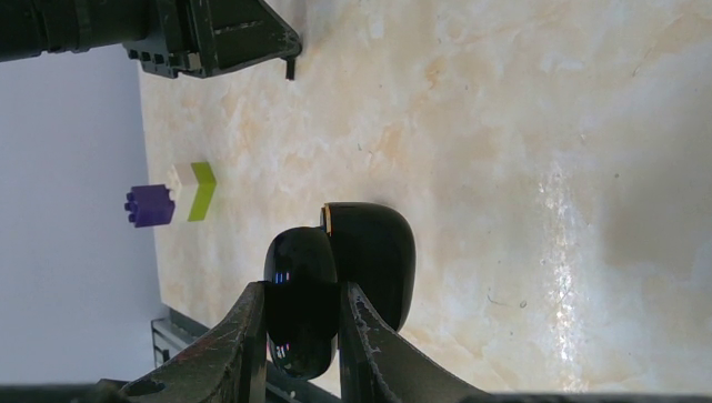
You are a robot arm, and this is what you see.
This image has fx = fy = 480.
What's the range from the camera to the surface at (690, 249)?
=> Around 0.170 meters
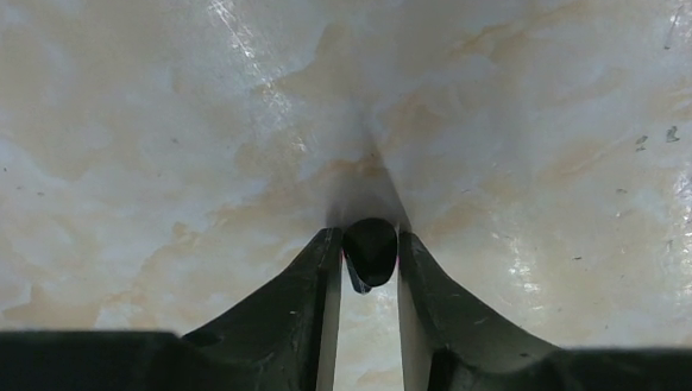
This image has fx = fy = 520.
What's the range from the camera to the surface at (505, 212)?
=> Around 0.138 meters
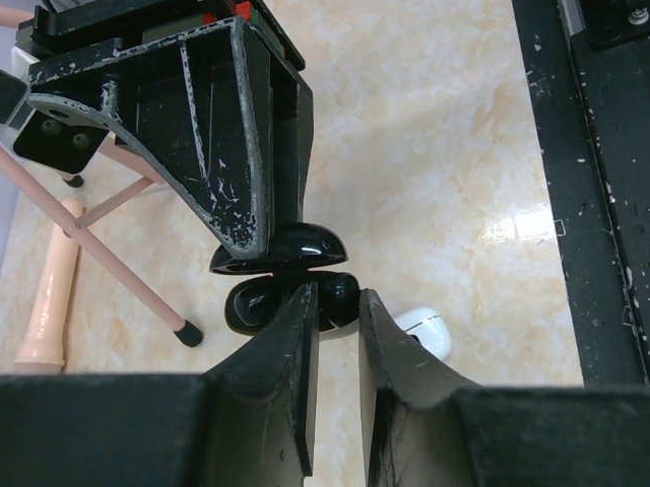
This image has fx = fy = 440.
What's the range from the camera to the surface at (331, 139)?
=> Around 0.443 meters
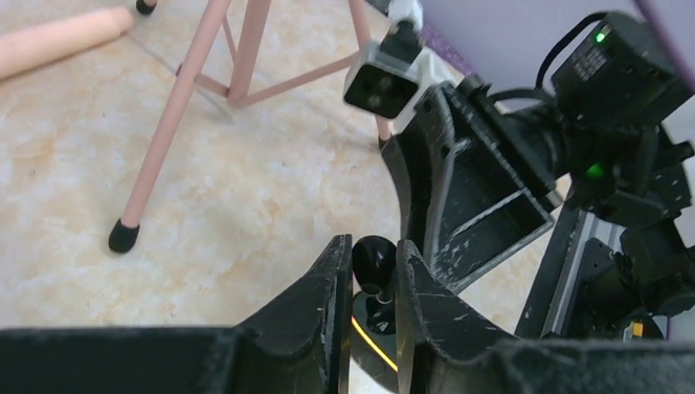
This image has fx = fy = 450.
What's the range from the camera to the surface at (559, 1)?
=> Around 0.649 meters
